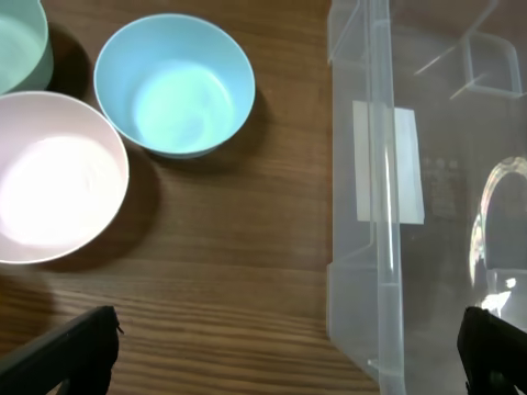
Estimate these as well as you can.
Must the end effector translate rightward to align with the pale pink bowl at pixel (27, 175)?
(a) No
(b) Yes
(a) No
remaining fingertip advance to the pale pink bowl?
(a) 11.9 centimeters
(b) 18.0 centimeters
(b) 18.0 centimeters
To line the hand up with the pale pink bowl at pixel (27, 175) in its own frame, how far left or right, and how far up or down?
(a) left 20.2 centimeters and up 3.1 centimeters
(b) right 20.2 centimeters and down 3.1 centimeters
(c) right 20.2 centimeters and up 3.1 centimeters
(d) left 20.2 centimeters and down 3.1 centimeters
(d) left 20.2 centimeters and down 3.1 centimeters
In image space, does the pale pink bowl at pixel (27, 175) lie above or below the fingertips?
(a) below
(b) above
(b) above
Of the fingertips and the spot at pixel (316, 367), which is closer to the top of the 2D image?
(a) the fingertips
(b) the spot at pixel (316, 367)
(a) the fingertips
